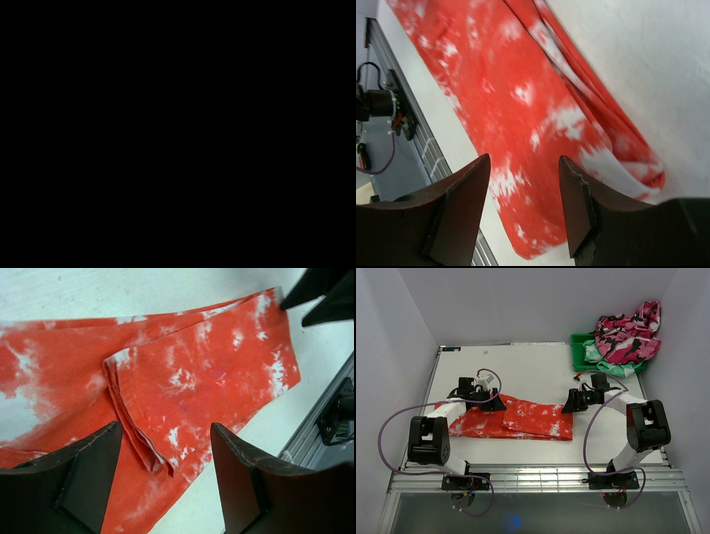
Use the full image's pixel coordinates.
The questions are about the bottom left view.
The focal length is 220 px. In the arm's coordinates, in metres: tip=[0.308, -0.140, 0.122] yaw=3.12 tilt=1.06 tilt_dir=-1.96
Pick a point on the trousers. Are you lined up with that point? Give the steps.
Trousers: pixel (210, 379)
Where the gripper would land if lowered straight down: (118, 423)
Offset right in the image: about 0.129 m
Offset up in the image: about 0.060 m
Image right, in the arm's axes = (cos(yaw), sin(yaw)) = (cos(3.12), sin(3.12)) = (-1.000, 0.022)
Image up, in the arm's axes = (-sin(yaw), cos(yaw)) = (-0.022, -1.000)
Move = offset right * image right + offset up * image up = 0.129 * (-1.000, 0.022) + 0.060 * (-0.022, -1.000) = (-0.130, -0.057) m
Target = tip + move = (0.308, -0.140) + (-0.130, -0.057) = (0.178, -0.197) m
Distance to move = sqrt((-0.130)^2 + (-0.057)^2) = 0.142 m
Lined up (within 0.02 m)? 0.142 >= 0.02, so no
